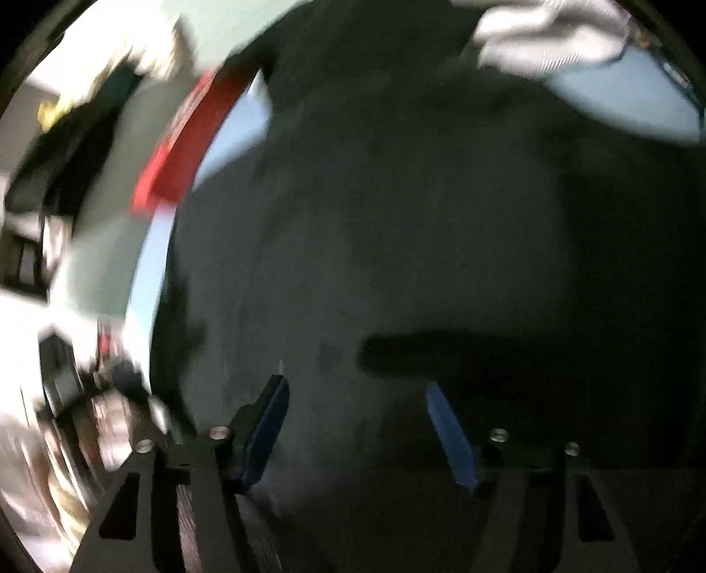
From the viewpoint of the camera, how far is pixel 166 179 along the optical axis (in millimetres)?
327

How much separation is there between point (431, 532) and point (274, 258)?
23.1 centimetres

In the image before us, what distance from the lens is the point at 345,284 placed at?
0.586 ft

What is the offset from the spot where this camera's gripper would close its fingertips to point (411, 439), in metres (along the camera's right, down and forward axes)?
(0.030, 0.038, 0.008)

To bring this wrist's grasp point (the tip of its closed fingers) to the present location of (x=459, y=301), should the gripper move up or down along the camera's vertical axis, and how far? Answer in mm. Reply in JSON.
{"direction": "up", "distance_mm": 39}

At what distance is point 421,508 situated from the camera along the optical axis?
12.3 cm

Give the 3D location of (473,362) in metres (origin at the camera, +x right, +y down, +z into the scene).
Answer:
(0.060, 0.030, 0.130)

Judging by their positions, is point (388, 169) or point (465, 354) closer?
point (465, 354)

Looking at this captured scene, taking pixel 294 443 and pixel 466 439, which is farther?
pixel 294 443

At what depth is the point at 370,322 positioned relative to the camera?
0.16 meters

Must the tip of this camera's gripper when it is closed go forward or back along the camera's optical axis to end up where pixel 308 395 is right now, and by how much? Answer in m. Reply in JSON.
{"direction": "forward", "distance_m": 0.048}

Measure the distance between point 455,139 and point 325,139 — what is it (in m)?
0.11

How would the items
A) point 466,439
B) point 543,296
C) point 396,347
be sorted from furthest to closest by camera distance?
point 396,347
point 543,296
point 466,439

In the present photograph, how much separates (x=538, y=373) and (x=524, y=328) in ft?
0.08

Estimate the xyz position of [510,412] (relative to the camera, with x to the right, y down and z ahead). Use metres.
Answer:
(0.078, 0.054, 0.114)

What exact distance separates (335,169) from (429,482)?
0.745 ft

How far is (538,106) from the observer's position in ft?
0.41

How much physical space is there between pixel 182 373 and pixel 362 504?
0.801 ft

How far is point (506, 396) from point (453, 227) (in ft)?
0.32

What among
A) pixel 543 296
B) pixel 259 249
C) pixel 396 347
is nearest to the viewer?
pixel 543 296

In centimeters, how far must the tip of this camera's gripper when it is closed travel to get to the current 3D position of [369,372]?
3.0

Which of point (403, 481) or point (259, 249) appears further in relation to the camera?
point (259, 249)

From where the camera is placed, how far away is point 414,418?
0.457 ft

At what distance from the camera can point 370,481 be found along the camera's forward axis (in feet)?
0.47

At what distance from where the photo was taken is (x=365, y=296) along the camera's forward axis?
0.556ft

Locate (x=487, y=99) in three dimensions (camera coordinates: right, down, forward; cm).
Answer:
(9.9, -15.6, 14.4)

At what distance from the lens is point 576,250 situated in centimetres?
11.1
